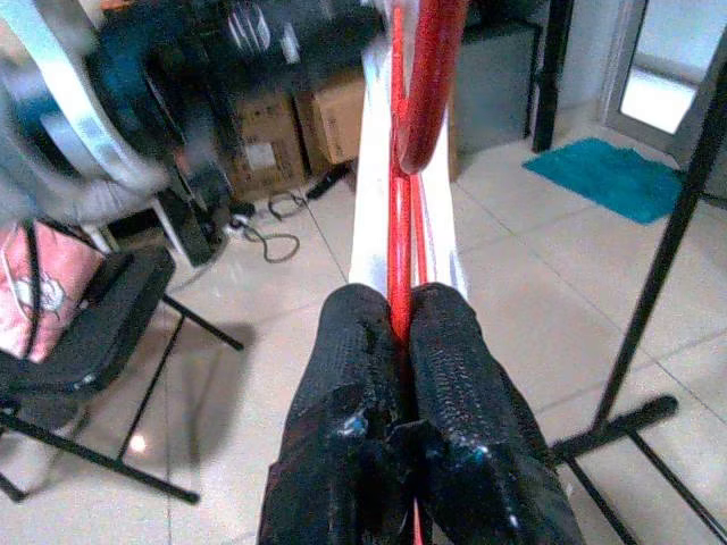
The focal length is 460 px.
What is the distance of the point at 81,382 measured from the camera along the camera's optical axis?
773 millimetres

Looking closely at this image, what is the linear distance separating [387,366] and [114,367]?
2.880ft

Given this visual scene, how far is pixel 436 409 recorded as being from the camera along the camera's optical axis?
0.062 m

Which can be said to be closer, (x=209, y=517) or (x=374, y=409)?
(x=374, y=409)

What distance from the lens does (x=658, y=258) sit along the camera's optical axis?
63.0 cm

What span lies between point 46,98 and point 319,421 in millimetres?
162

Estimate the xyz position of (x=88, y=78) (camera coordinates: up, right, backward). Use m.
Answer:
(0.065, -0.095, -0.156)

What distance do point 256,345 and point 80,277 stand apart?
1.481ft

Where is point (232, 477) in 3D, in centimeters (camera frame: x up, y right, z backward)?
(-44.5, -28.5, -96.7)

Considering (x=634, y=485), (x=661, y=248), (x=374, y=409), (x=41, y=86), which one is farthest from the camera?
(x=634, y=485)

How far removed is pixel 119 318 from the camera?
2.797 ft

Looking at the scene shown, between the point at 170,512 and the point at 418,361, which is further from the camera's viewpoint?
the point at 170,512

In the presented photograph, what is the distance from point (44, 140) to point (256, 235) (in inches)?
55.66

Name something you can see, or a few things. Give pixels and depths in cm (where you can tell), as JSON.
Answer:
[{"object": "tiled floor", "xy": [511, 295]}, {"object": "dark folding chair", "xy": [85, 341], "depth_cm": 83.0}]

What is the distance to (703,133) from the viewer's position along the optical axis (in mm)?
502

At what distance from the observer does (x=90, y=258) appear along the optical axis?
929 millimetres

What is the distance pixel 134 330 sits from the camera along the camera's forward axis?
0.857 metres

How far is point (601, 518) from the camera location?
30.76 inches
